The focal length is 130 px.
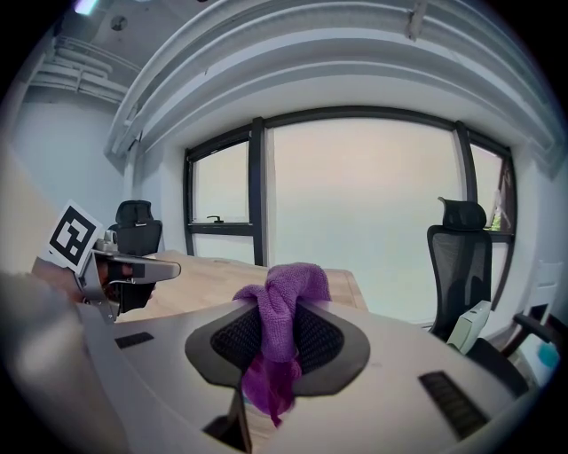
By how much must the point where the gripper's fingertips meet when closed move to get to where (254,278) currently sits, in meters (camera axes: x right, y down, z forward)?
(-0.110, 0.140, 0.421)

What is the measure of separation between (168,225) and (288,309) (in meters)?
1.461

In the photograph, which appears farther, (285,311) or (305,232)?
(305,232)

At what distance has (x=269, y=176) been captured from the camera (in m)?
0.981

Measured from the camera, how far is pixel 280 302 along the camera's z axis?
0.084 metres

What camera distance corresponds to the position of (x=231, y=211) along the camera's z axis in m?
1.122

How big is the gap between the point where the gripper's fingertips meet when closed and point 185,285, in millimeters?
519

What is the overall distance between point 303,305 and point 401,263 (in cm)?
106.0

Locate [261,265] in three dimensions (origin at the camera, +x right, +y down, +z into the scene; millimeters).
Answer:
(-162, 253, 983)

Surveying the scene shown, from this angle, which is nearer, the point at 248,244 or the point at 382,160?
the point at 382,160

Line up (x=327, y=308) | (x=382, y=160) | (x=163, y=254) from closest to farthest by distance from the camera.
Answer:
1. (x=327, y=308)
2. (x=382, y=160)
3. (x=163, y=254)

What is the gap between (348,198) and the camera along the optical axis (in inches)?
32.30

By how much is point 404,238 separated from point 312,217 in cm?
65.3

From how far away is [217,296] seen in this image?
392mm

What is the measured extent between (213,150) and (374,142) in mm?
1313

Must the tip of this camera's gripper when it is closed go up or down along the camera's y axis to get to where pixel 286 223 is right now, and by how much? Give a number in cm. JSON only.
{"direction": "up", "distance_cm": 11.2}

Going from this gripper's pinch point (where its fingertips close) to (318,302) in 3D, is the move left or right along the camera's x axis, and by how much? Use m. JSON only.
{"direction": "right", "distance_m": 0.032}

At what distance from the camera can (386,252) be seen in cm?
77.4

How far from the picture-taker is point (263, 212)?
0.956 m

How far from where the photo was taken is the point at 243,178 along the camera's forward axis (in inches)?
40.79

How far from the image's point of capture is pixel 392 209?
729 mm

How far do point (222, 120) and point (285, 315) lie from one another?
1.244m

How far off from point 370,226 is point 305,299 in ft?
2.952

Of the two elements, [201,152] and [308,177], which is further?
[201,152]

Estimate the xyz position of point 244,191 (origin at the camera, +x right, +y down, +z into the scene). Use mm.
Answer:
(-315, -334, 1053)

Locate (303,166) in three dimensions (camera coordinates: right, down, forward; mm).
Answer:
(142, -465, 890)

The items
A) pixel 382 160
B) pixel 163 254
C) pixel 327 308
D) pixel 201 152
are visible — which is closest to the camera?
pixel 327 308
